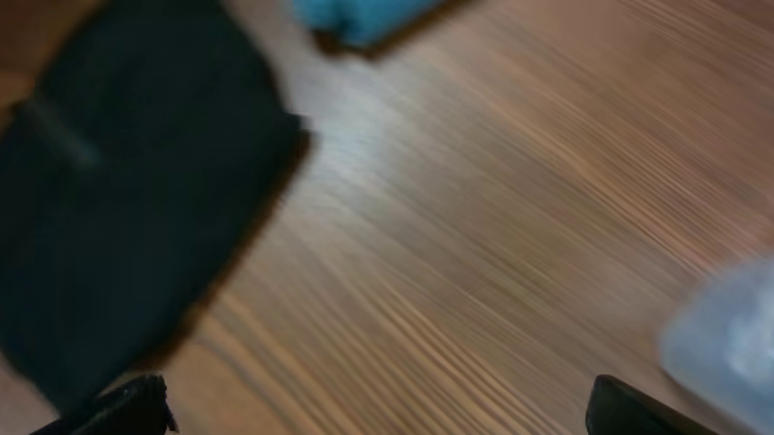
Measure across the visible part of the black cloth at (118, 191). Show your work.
True size ≈ 16.1 cm
Edge pixels: (15, 114), (221, 268)
Apparent size = sqrt((221 - 15)^2 + (268 - 114)^2) = 257 px
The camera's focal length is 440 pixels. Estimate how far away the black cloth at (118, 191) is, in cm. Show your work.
Depth = focal length * true size / apparent size = 440 * 16.1 / 257 = 27.6 cm
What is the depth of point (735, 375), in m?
0.234
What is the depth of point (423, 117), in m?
0.279
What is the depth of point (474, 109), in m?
0.274
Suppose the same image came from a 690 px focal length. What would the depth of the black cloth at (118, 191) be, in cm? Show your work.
Depth = focal length * true size / apparent size = 690 * 16.1 / 257 = 43.2 cm
